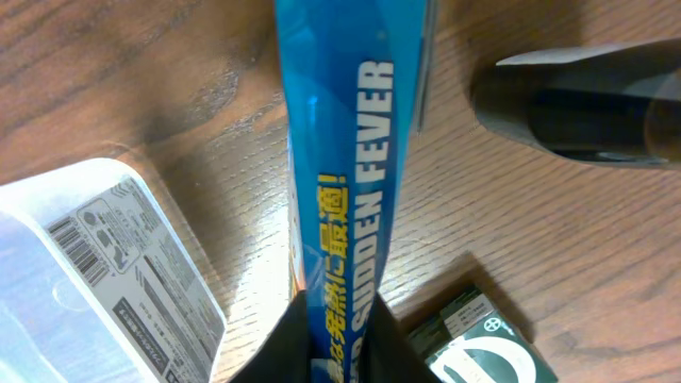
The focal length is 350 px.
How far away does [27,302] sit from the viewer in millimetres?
177

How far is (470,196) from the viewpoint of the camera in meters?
0.172

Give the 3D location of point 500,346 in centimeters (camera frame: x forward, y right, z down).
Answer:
(17.0, 8.1, 7.8)

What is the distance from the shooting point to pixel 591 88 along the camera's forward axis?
9.1 cm

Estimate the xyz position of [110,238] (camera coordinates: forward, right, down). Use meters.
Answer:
(0.124, -0.082, 0.018)

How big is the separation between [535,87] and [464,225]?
3.28 inches

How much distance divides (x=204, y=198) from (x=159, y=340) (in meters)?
0.066

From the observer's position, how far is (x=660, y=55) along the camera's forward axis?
80mm

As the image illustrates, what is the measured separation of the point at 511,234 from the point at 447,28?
0.352 ft

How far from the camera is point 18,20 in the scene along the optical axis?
14.2 cm

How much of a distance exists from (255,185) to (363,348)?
0.114 metres

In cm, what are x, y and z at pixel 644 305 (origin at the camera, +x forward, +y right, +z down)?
(19.5, 17.5, 6.6)

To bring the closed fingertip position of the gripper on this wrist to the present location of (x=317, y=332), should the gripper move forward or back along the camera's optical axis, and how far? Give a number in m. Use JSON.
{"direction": "back", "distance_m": 0.031}

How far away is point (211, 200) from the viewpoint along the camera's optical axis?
0.169 metres

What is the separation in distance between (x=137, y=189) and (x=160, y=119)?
3.4 centimetres

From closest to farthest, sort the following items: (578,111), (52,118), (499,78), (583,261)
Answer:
(578,111), (499,78), (52,118), (583,261)

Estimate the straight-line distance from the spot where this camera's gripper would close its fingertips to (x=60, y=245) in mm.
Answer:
85

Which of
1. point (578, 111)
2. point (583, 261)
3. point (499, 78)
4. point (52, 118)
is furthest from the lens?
point (583, 261)

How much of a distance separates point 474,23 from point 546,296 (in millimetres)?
150

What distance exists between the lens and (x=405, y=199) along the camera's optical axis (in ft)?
0.562

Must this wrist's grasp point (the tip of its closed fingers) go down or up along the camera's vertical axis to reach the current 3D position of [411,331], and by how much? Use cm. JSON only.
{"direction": "down", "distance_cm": 4.6}

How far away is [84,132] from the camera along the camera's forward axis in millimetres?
157

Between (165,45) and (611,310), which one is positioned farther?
(611,310)

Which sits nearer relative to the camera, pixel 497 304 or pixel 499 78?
pixel 499 78

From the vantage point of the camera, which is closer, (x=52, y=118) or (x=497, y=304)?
(x=52, y=118)

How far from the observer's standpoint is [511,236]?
7.06 inches

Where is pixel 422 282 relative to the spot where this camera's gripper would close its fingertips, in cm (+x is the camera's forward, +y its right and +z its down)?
(9.2, 4.7, 1.5)
